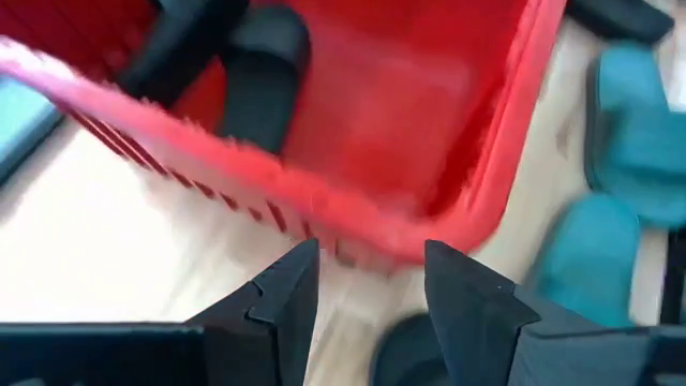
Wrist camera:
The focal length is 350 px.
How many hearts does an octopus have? Three hearts
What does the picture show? An open gripper is above a pale surface with a red plastic basket holding dark slippers, and more black and teal slippers lie around it.
The bin @ (429,129) is how far from the camera, in centimetres? 44.6cm
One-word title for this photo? Sandals
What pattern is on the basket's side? It has a row of narrow slanted slots.
